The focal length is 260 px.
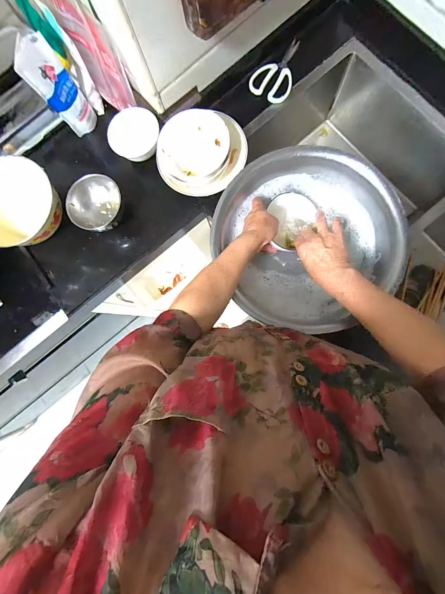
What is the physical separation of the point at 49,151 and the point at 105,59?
0.810 ft

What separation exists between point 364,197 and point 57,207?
2.127 ft

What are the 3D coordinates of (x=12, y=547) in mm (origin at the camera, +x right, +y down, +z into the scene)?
(-117, 139, 143)

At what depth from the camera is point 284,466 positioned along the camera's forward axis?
188mm

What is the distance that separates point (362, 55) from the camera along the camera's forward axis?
1.967ft

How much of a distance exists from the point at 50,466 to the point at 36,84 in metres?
0.68

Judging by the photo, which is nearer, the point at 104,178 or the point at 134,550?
the point at 134,550

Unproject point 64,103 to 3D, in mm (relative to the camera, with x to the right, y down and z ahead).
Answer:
(-345, -421, 560)

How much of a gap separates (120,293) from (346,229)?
1.926 feet

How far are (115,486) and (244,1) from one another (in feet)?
2.26

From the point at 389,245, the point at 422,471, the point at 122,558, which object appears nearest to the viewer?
the point at 122,558

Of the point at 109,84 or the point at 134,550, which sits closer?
the point at 134,550

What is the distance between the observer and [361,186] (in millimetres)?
490

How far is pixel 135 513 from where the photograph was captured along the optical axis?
151 millimetres

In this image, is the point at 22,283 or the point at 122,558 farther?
the point at 22,283

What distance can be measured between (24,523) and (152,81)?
646mm

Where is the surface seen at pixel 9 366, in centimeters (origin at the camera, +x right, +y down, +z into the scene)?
(-51.0, 16.6, 61.3)

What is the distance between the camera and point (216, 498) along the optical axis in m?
0.16

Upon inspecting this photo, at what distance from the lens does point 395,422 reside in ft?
0.75

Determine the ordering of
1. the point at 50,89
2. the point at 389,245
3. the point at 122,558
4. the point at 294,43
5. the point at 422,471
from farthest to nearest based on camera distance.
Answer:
the point at 294,43 > the point at 50,89 > the point at 389,245 > the point at 422,471 > the point at 122,558

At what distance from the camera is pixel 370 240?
0.51m

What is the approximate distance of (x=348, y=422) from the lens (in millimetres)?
236

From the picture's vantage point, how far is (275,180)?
0.53 meters
